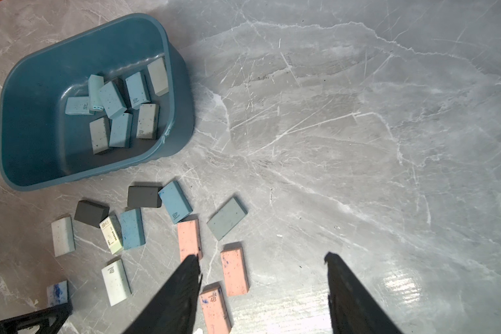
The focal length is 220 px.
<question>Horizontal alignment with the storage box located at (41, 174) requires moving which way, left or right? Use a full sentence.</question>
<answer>With the gripper as reference, the storage box located at (41, 174) sits to the left.</answer>
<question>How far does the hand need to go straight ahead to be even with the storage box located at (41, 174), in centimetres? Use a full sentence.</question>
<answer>Depth-wise, along the approach, the storage box located at (41, 174) lies in front of the fingers by 18.2 cm.</answer>
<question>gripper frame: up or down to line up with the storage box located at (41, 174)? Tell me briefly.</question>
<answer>Shift down.</answer>
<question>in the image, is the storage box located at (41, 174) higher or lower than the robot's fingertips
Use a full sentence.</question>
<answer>In the image, the storage box located at (41, 174) appears higher than the robot's fingertips.</answer>
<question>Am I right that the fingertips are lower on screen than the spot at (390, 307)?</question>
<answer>No.</answer>
